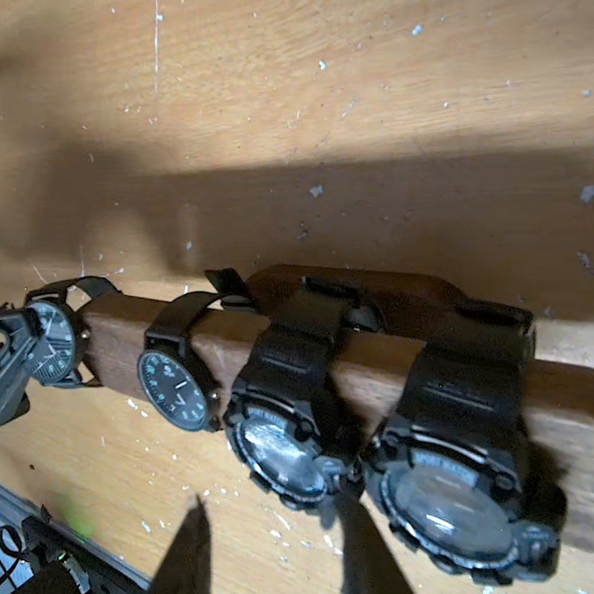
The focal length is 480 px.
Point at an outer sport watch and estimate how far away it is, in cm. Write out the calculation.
Position in the image: (458, 495)
Edges: (364, 466), (526, 436)
Size in the image = √((526 − 364)² + (466 − 436)²) = 165 px
Physical size ≈ 4.4 cm
Distance = focal length × physical size ÷ size in the image = 480 × 4.4 ÷ 165 = 12.8 cm
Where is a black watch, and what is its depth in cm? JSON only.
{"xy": [180, 384], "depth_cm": 20.0}
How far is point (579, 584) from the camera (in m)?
0.211
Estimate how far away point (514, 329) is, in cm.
14.2
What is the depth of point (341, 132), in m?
0.234
